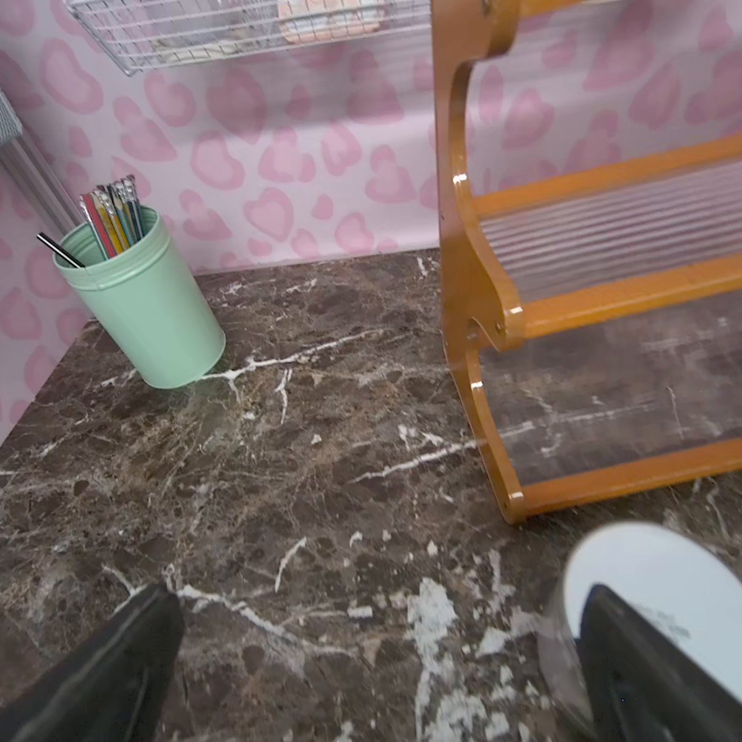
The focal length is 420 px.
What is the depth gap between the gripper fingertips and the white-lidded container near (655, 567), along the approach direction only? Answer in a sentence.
The approach depth from the fingertips to the white-lidded container near (655, 567) is about 7.7 centimeters.
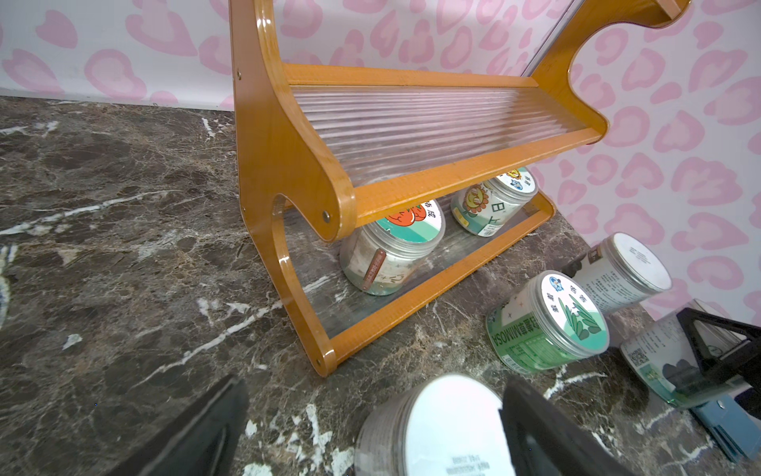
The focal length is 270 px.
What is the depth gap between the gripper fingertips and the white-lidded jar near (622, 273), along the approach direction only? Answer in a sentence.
The approach depth from the fingertips to the white-lidded jar near (622, 273) is about 22.1 centimeters.
